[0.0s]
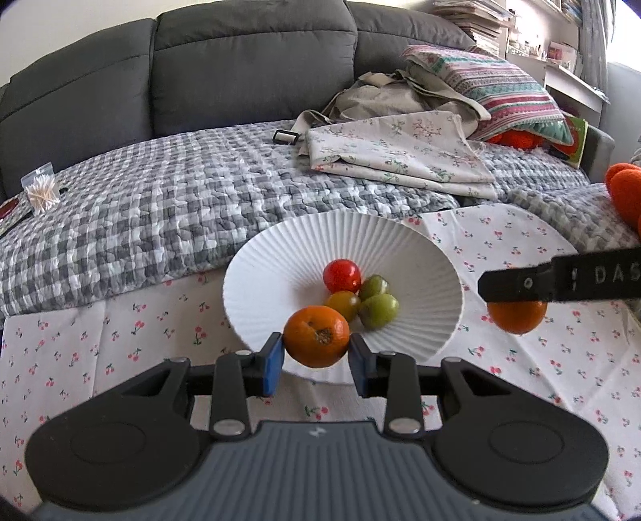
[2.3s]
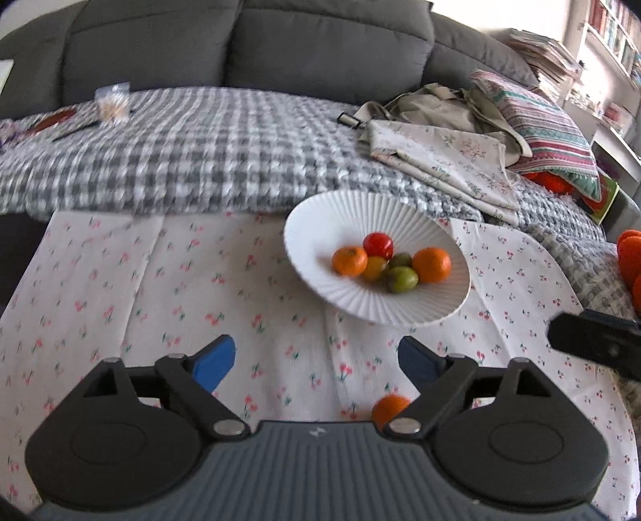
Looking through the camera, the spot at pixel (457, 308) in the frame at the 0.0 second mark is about 22.6 cm away.
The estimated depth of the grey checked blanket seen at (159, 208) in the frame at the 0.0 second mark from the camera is 32.1 cm.
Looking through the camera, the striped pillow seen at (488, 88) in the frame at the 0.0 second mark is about 48.6 cm away.
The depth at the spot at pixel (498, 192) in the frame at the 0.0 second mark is 42.6 cm.
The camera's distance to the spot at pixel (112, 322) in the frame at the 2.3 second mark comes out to 23.5 cm.
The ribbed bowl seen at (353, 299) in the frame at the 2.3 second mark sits 27.4 cm from the camera.
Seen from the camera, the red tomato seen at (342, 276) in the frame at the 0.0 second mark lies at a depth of 26.9 cm.
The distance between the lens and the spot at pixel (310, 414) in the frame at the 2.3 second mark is 21.5 cm.
